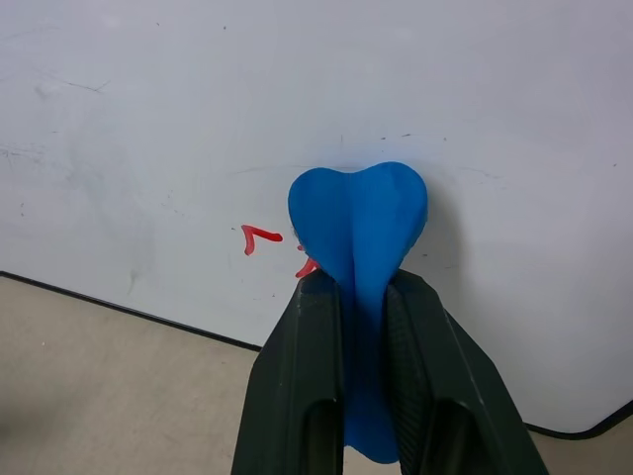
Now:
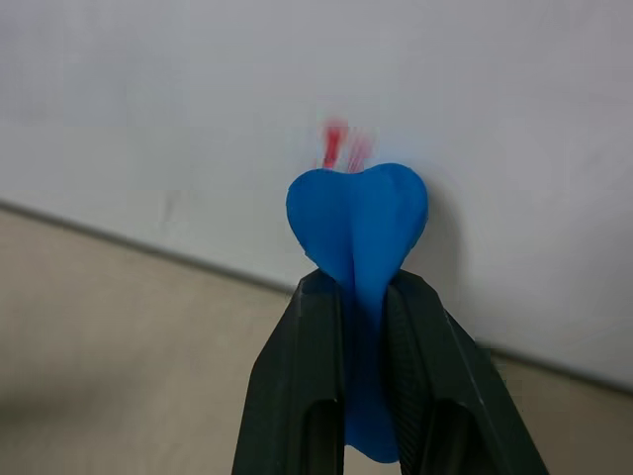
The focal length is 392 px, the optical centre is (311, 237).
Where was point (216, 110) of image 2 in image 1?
[150, 176]
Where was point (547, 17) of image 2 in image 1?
[390, 105]
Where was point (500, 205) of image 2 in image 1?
hidden
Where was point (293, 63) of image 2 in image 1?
[205, 139]
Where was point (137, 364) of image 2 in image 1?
[101, 398]
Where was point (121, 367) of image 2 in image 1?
[85, 402]
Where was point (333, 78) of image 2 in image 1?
[239, 150]
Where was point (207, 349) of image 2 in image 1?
[164, 382]
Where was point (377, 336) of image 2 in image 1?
on the gripper
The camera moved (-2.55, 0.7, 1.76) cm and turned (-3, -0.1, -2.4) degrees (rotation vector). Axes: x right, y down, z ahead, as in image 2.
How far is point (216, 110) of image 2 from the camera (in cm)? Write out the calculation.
Same point in image 1: (150, 176)
Lens distortion: small
Without the rotation = (150, 176) rotated by (3, 0.1, 2.4) degrees = (152, 148)
Disparity in x = 152 - 216 = -64 px
Pixels from centre = 152 - 311 = -159 px
Depth = (focal length * move right - pixels from centre * move ahead) / disparity = (392 * (-2.55) - (-159) * 1.76) / (-64) = (-999.6 - (-279.84)) / (-64) = -719.76 / (-64) = 11.2 cm
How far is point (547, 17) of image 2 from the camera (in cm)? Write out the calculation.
Same point in image 1: (390, 105)
Lens distortion: small
Without the rotation = (390, 105) rotated by (3, 0.1, 2.4) degrees = (398, 85)
Disparity in x = 398 - 547 = -149 px
Pixels from centre = 398 - 311 = 87 px
Depth = (focal length * move right - pixels from centre * move ahead) / disparity = (392 * (-2.55) - 87 * 1.76) / (-149) = (-999.6 - 153.12) / (-149) = -1152.72 / (-149) = 7.7 cm
